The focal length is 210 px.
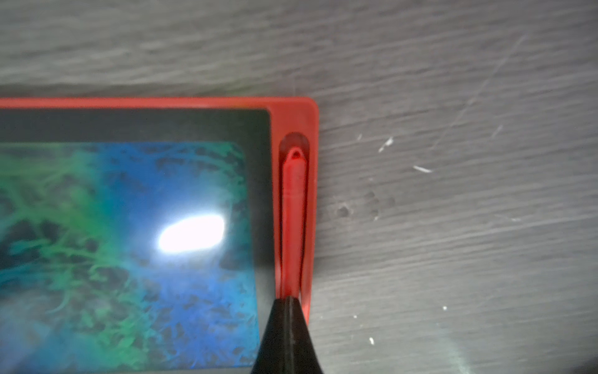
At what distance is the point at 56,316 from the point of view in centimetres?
9.6

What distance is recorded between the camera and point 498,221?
88mm

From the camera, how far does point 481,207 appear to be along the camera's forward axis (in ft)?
0.278

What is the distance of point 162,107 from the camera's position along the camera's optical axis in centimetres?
6.3

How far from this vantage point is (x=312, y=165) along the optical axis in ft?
0.234

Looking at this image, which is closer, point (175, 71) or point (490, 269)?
point (175, 71)

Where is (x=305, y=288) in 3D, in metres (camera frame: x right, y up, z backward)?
(0.006, -0.042, -0.094)

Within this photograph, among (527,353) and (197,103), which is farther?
(527,353)

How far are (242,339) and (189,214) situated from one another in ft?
0.235

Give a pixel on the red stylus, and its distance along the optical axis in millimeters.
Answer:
(292, 210), 74 millimeters

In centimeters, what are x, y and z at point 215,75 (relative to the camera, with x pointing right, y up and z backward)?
(-2.3, 3.1, -6.3)

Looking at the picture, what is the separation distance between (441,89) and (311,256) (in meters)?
0.071

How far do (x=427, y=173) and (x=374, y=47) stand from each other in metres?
0.046

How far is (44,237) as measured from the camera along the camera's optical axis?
0.260 ft

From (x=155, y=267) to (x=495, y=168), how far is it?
0.138 m

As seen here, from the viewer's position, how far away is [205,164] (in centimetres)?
7.0

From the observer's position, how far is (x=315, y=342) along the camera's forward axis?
11.8 cm

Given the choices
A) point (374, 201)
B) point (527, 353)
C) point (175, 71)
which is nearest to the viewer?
point (175, 71)
